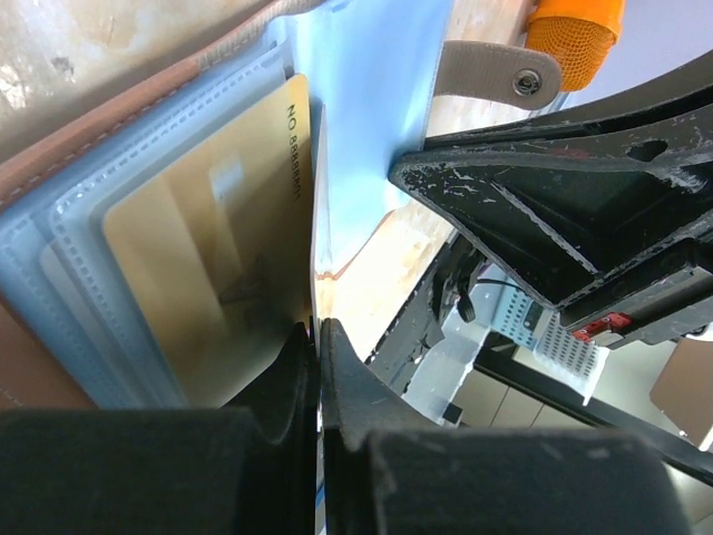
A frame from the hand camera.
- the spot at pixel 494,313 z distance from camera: 854 mm
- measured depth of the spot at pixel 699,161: 133 mm
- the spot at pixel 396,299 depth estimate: 287 mm
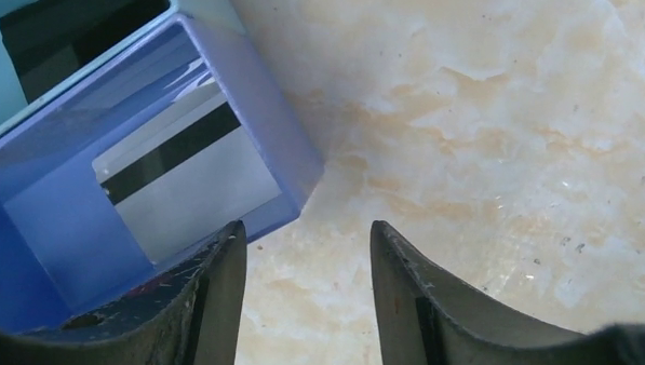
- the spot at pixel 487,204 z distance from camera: 209 mm
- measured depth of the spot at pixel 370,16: 202 mm
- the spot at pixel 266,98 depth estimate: 184 mm
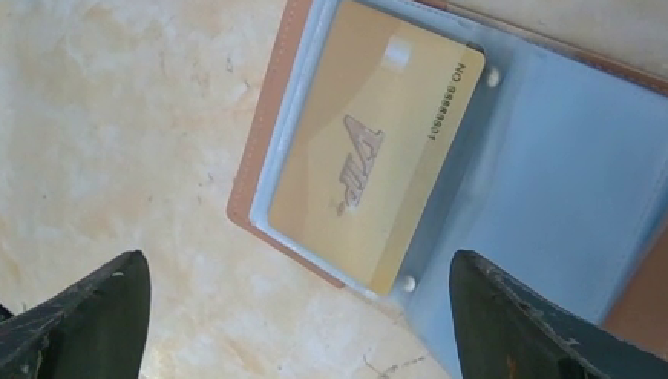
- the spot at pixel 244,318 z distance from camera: 274 mm
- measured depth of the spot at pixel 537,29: 196 mm
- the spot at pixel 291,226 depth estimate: 238 mm
